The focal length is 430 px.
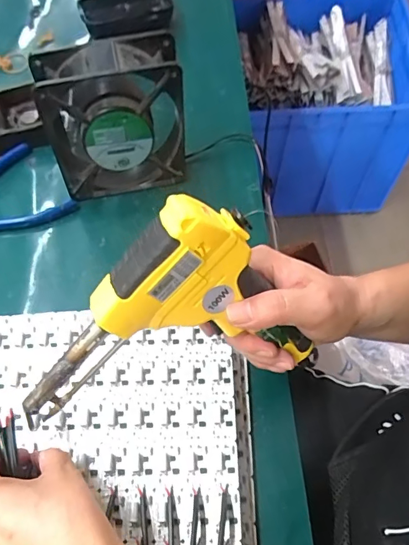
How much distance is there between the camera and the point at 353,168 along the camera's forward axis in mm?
1481

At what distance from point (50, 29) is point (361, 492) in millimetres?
662

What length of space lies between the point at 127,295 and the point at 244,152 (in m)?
0.321

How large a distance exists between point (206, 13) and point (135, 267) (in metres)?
0.554

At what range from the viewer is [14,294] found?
0.410 m

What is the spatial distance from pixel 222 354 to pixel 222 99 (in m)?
0.350

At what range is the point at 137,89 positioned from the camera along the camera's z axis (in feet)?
1.390

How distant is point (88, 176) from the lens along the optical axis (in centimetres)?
46.5

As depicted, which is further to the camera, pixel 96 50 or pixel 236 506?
pixel 96 50

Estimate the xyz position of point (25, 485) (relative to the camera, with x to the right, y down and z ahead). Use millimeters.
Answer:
(-99, 117, 204)

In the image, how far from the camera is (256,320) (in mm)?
251

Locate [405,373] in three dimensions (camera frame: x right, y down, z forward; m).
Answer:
(0.267, 0.148, 0.569)

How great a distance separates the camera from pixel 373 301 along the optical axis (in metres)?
0.306

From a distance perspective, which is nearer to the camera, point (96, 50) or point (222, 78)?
point (96, 50)

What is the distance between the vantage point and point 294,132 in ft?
4.424

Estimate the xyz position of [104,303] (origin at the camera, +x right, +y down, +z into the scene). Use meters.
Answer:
(-0.055, 0.022, 0.235)

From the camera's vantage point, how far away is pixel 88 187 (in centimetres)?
47.6

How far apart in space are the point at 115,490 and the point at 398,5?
5.950 feet

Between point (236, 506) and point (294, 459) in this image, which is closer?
point (236, 506)

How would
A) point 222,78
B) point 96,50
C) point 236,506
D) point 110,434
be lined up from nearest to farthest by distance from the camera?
point 236,506 < point 110,434 < point 96,50 < point 222,78

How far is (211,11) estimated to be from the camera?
69.4 centimetres

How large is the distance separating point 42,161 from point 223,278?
0.348 meters

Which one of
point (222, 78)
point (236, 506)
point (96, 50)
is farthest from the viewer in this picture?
point (222, 78)
